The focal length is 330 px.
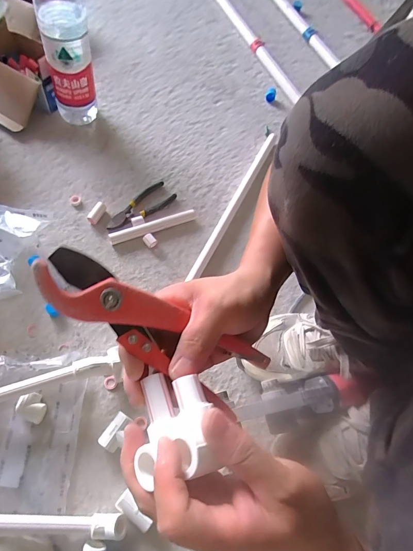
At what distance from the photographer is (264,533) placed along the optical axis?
18.3 centimetres

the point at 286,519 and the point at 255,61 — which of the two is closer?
the point at 286,519

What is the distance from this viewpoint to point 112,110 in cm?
79.6

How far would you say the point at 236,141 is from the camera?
32.27 inches

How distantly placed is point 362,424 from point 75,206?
622mm

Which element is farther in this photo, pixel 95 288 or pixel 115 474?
pixel 115 474

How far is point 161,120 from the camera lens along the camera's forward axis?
80.6cm

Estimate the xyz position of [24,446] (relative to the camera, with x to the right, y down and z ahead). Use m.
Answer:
(-0.274, 0.256, 0.431)

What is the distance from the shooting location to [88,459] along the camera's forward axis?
0.445 metres

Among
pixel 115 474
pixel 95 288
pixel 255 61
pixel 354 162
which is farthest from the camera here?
pixel 255 61

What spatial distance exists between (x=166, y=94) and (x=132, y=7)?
0.387 m

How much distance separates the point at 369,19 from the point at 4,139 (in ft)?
3.810

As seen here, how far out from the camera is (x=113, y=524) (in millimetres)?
387

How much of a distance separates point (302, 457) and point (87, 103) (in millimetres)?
786

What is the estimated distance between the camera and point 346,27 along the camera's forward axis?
1.137 metres

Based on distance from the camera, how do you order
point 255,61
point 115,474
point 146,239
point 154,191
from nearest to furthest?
point 115,474
point 146,239
point 154,191
point 255,61

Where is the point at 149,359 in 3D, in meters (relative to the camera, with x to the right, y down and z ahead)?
(-0.048, 0.069, 0.253)

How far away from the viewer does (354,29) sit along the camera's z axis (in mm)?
1145

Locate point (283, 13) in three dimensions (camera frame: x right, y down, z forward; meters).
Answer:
(0.216, -0.783, 1.121)

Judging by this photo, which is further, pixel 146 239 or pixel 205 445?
pixel 146 239

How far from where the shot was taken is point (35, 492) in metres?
0.404

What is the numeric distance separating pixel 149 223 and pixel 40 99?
38.3 cm

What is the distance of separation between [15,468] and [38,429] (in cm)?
5.8
